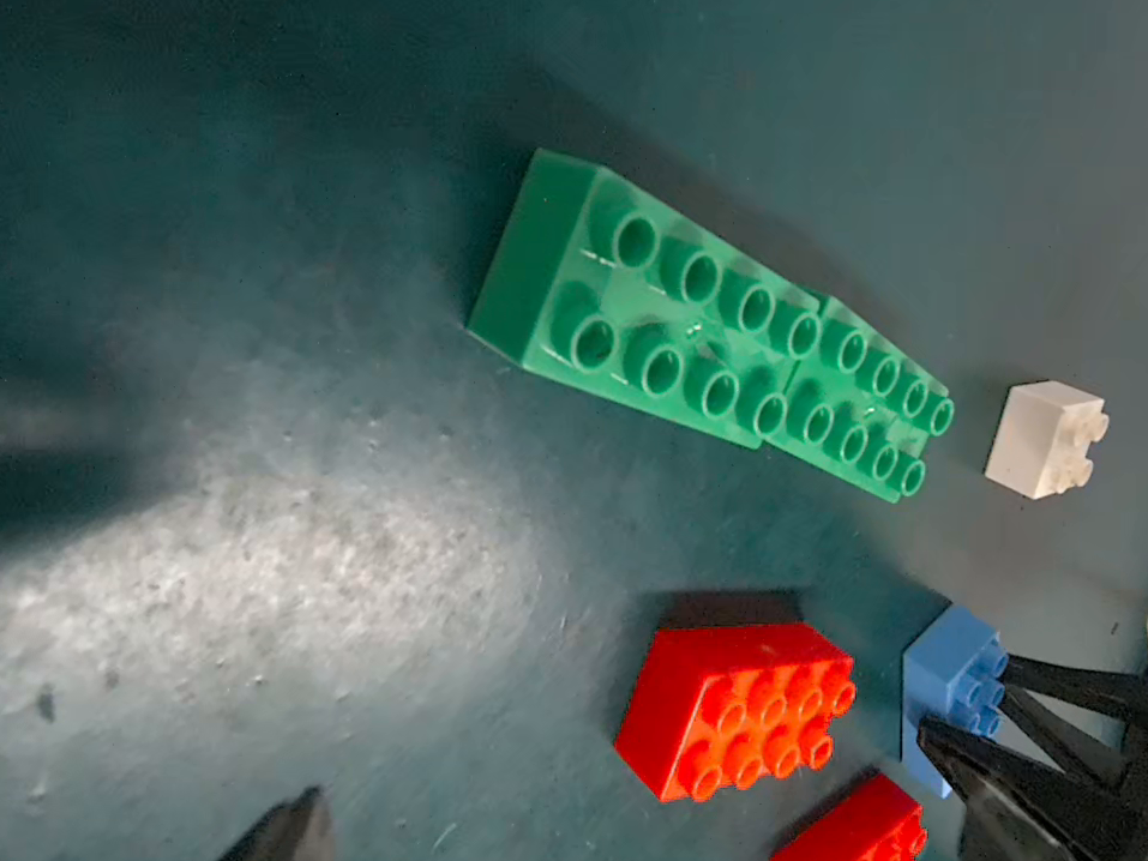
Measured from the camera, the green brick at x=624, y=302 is 13.1 centimetres away.
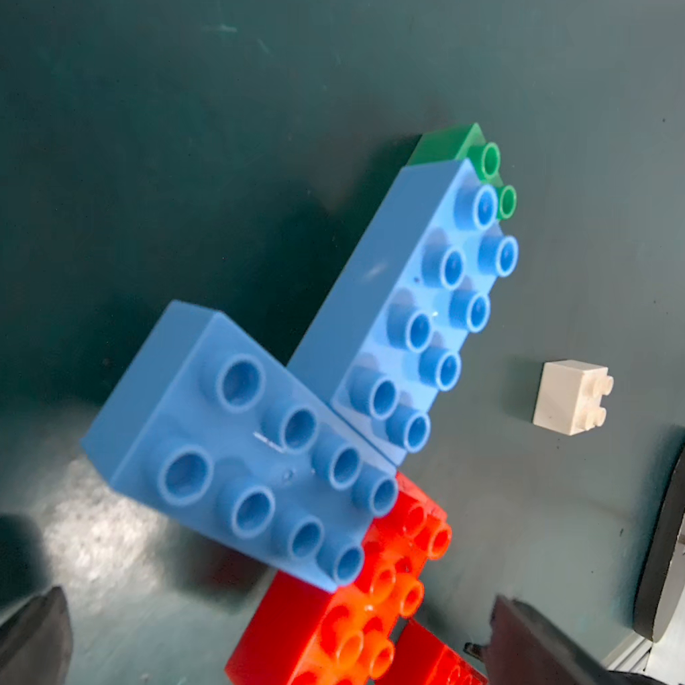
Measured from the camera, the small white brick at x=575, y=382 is 22.2 centimetres away.
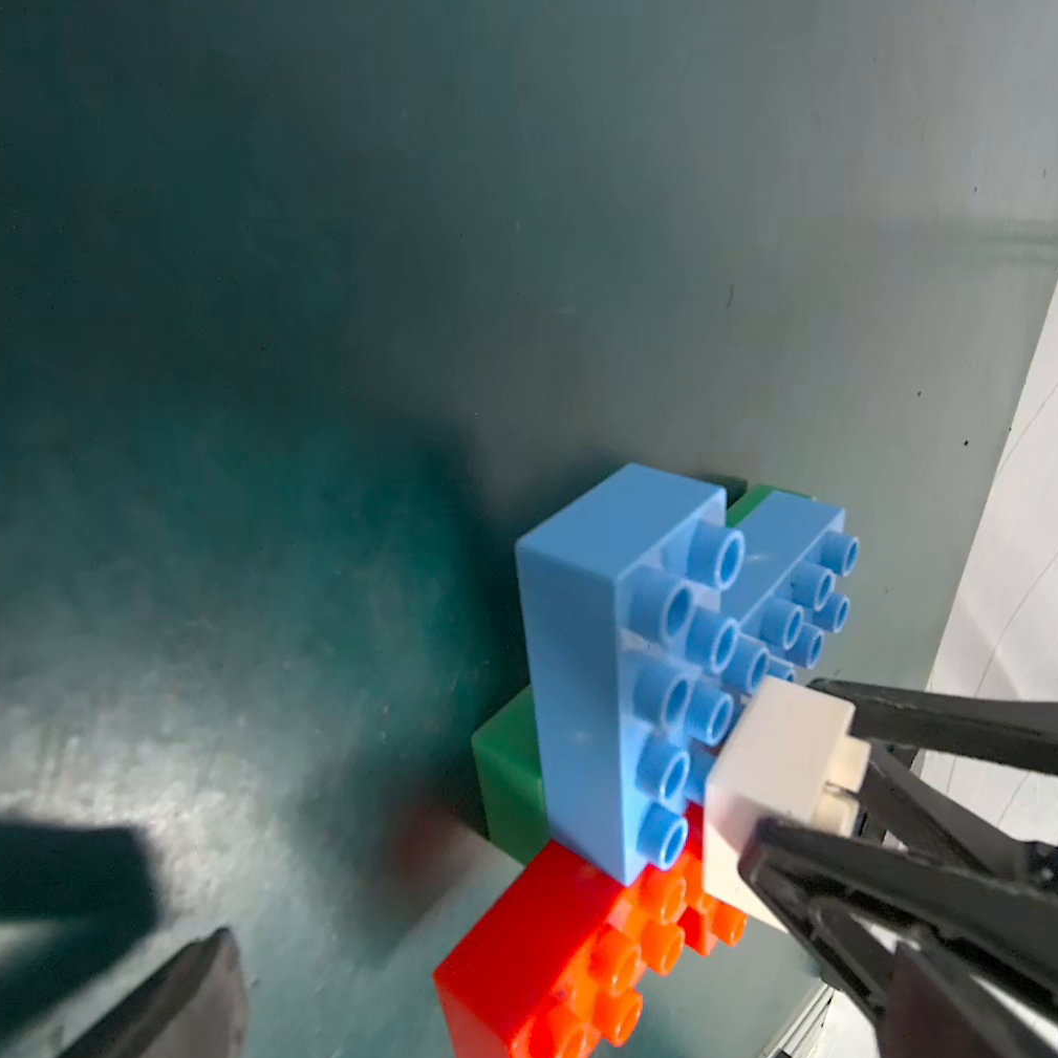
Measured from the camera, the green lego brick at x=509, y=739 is 14.0 centimetres away.
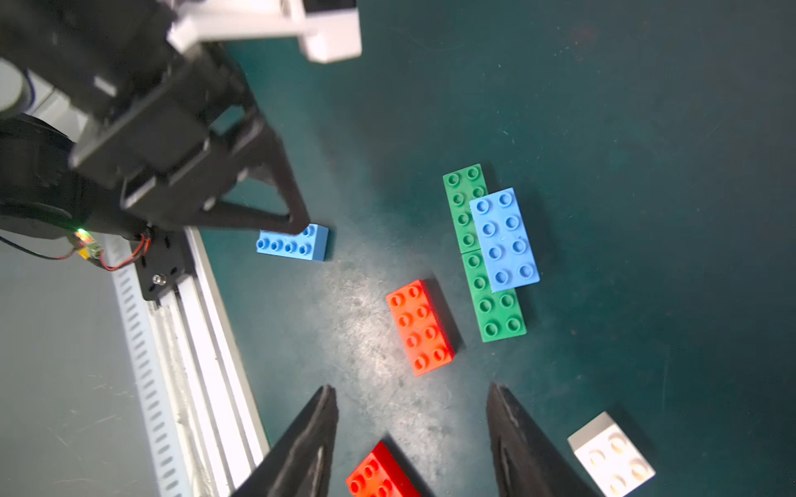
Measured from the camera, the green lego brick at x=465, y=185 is 23.5 centimetres away.
